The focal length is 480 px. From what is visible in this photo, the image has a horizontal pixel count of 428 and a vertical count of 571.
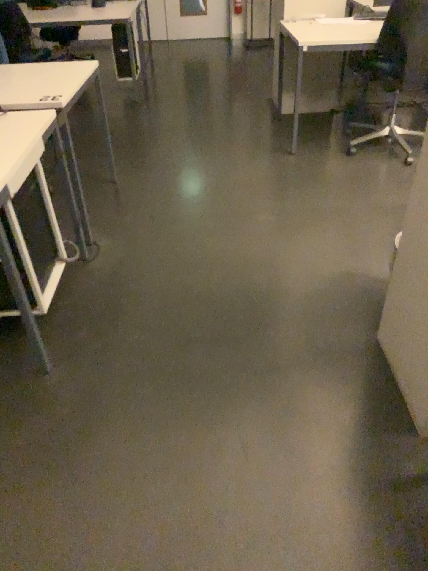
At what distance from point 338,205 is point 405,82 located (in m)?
1.03

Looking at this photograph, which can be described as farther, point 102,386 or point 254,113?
point 254,113

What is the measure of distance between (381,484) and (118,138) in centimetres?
318

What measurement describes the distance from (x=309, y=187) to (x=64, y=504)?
7.43ft

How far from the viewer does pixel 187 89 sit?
483cm

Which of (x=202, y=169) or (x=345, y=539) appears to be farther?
(x=202, y=169)

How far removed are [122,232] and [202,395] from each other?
1235 millimetres

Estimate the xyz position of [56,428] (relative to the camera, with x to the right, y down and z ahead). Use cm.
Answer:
(-52, 49, 159)

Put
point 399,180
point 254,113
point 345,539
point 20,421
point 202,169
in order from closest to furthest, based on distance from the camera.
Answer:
point 345,539 → point 20,421 → point 399,180 → point 202,169 → point 254,113

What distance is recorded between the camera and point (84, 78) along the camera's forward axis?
2.48 meters

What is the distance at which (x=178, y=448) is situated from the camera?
1515mm

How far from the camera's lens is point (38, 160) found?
177cm

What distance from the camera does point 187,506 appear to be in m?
1.36

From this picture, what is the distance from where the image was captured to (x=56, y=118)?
1972mm

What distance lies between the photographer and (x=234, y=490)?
139 cm

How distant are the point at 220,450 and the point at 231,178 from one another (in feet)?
6.60

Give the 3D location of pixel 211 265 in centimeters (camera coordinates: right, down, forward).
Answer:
(-1, -7, 234)

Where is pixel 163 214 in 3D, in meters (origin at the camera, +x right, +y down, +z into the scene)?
(-0.29, -0.38, 2.77)

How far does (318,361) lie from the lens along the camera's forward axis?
5.91 feet

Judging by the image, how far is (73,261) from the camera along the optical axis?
7.62 ft

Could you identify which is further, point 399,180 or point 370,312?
point 399,180

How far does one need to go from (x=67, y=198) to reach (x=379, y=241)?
1.60 metres

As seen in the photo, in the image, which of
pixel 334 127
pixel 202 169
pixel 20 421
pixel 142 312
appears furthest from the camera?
pixel 334 127
